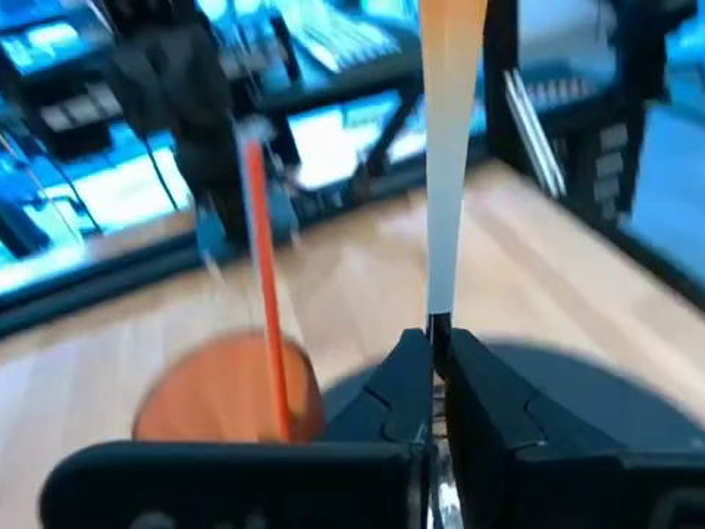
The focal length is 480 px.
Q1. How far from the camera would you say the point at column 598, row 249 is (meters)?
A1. 0.485 meters

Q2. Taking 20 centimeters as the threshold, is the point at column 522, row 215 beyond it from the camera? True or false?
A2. true

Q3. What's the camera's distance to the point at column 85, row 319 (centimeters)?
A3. 56.9 centimeters

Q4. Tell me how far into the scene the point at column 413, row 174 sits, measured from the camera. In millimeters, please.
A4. 648 millimeters

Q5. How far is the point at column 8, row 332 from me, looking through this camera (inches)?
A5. 22.5 inches

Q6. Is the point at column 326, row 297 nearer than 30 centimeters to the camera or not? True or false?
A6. false

